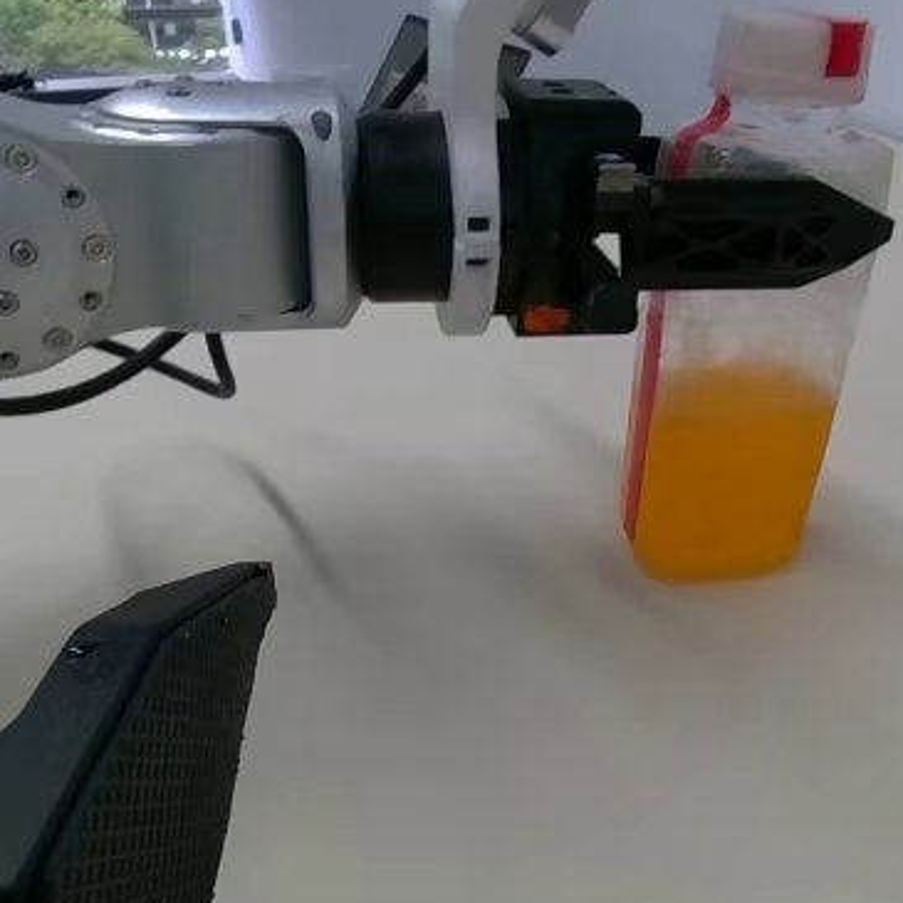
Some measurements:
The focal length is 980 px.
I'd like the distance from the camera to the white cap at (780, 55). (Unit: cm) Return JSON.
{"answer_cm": 24.6}
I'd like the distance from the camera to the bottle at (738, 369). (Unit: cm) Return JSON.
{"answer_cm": 27.5}
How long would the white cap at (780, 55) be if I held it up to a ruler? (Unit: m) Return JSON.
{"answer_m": 0.039}
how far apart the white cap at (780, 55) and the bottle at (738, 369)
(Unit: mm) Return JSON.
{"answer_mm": 82}
